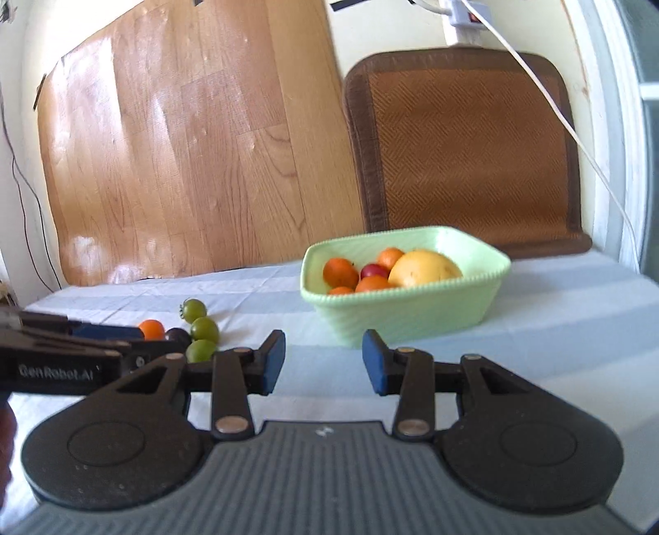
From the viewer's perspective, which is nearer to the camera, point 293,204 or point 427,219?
point 427,219

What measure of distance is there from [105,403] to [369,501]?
61 mm

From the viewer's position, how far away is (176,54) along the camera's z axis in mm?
397

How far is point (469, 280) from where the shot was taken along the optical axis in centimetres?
19.7

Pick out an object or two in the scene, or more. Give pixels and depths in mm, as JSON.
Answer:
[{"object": "pale green bowl", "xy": [395, 317], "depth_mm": 213}, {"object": "yellow fruit", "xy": [424, 268], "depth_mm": 219}, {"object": "wood-pattern sheet", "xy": [185, 144], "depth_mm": 459}]

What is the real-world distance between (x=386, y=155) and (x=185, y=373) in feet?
1.31

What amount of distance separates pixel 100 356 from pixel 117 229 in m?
0.57

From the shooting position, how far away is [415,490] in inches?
1.54

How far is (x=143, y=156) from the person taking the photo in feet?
1.56

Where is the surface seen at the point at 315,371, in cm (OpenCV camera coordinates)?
(-0.6, 7.7, 21.5)

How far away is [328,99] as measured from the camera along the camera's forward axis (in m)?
0.40

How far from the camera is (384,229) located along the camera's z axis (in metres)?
0.46

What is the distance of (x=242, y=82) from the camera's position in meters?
0.41

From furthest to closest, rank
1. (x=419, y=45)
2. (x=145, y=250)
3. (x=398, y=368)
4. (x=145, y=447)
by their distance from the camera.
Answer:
(x=145, y=250) > (x=419, y=45) > (x=398, y=368) > (x=145, y=447)

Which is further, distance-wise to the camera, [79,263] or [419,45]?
[79,263]

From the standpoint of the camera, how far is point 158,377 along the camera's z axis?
7.6cm

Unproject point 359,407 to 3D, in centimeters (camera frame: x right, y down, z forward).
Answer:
(2.2, 8.7, 17.4)

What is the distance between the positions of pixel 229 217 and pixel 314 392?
37.7 centimetres
